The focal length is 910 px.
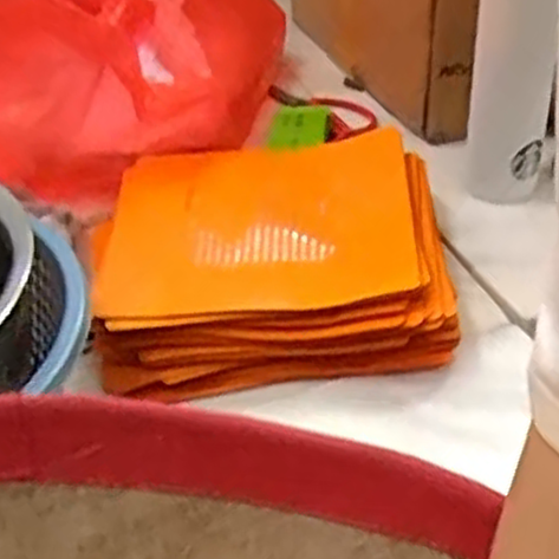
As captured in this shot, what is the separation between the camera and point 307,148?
901 millimetres

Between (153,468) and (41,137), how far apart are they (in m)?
0.460

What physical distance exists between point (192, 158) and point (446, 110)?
0.259 m

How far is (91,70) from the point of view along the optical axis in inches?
32.69

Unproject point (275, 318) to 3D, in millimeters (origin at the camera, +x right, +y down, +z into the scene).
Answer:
(-2, 29, 664)

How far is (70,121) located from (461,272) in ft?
1.224

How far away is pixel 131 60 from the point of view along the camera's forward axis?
807mm

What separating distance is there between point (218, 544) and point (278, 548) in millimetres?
31

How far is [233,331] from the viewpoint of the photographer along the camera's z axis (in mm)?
666

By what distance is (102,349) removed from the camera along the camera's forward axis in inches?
26.39

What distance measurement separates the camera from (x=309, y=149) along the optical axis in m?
0.888

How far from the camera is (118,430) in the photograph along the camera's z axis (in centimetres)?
44.3

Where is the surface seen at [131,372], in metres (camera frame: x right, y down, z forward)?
(-0.108, 0.070, 0.672)

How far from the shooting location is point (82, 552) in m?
0.452

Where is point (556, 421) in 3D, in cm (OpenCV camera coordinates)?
(10.8, 5.6, 34.9)

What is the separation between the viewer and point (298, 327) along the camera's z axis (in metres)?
0.666
